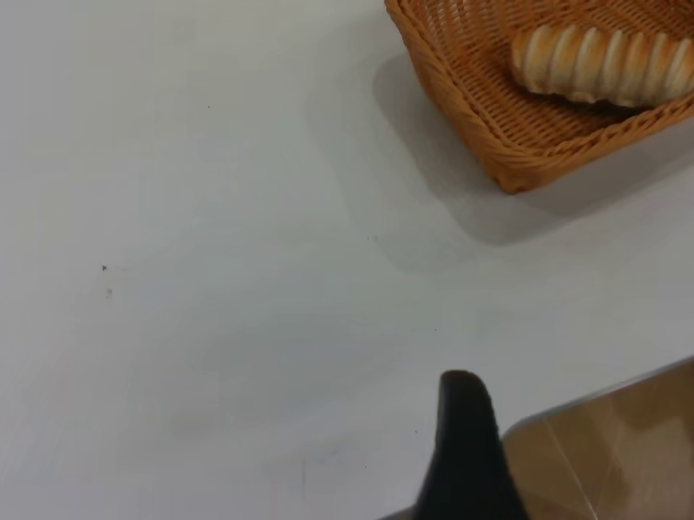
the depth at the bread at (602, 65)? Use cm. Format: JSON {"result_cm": 47.9}
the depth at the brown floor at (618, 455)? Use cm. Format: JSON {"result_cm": 137.0}
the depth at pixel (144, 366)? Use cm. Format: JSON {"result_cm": 45.0}
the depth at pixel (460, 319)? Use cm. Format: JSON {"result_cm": 45.7}
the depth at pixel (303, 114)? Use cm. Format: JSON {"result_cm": 55.0}
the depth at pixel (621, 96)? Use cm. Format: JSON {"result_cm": 49.0}
